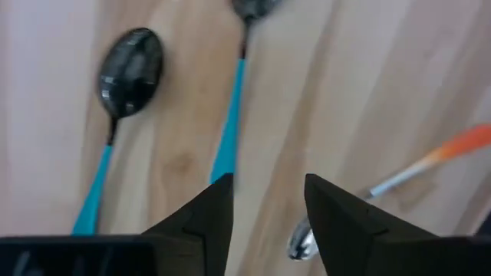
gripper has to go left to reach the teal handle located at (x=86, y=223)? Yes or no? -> yes
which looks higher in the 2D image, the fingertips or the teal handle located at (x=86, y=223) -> the fingertips
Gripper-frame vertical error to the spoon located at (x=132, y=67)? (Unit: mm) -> up: 46 millimeters
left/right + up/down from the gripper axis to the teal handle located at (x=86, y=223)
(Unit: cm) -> left: 13.0 centimeters / down: 6.5 centimeters
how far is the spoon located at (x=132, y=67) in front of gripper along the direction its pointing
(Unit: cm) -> 5.4 centimeters
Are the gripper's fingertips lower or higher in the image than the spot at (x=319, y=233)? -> higher
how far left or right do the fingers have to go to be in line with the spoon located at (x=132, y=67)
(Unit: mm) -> left: 78 millimeters
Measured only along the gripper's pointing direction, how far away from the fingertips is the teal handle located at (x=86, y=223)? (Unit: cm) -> 5.3 centimeters
